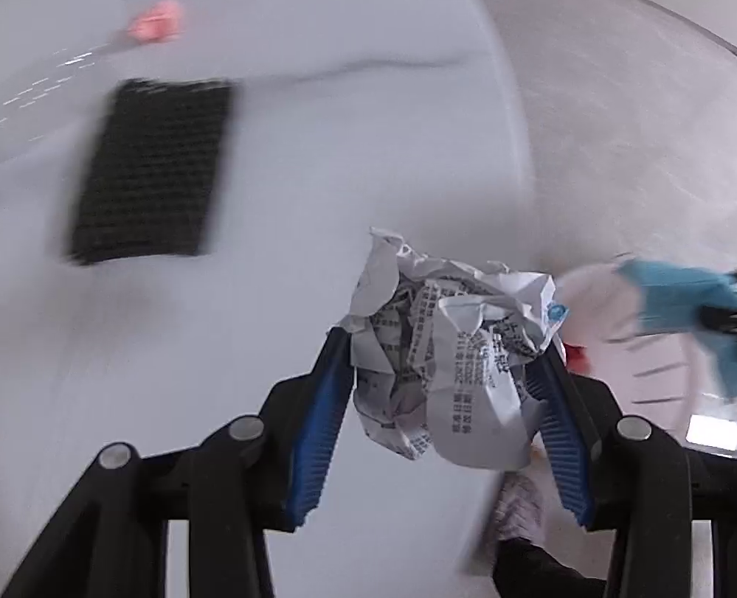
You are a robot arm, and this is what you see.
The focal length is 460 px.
viewer distance to the spot at pixel x=659, y=485	0.057 meters
viewer distance to the spot at pixel x=237, y=410	0.224 meters
viewer distance to the spot at pixel x=169, y=332	0.234 meters
